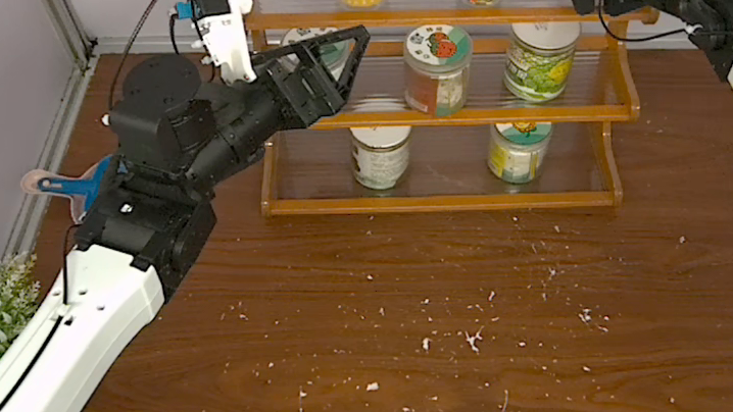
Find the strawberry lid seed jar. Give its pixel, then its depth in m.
(438, 55), 0.888 m
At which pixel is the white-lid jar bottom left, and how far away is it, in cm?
(380, 152), 96.8 cm
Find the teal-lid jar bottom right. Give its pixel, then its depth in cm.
(517, 153), 99.7 cm
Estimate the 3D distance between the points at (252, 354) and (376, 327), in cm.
15.4
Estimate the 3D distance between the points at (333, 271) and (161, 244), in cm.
46.9
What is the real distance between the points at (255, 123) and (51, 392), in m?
0.252
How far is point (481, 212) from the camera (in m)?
1.028
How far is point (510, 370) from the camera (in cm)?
88.8
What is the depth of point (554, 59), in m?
0.898
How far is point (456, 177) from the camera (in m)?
1.069
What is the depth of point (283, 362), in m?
0.898
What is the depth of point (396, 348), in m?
0.908
